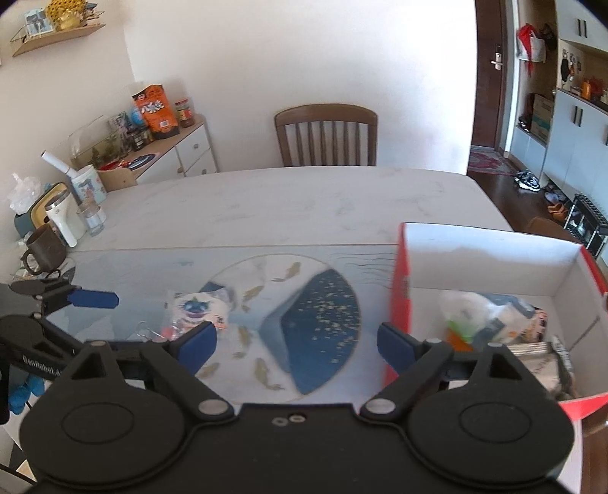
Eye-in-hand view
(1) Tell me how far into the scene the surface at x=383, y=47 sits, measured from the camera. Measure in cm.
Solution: The depth is 79 cm.
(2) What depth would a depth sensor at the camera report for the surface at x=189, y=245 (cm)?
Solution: It's 45 cm away.
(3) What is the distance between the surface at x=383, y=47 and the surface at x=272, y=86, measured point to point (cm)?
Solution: Looks like 46 cm.
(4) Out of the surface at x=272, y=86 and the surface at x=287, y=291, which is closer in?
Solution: The surface at x=287, y=291 is closer to the camera.
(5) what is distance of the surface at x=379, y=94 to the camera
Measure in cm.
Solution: The depth is 93 cm.
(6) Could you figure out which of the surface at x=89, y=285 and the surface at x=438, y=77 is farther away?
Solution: The more distant is the surface at x=438, y=77.
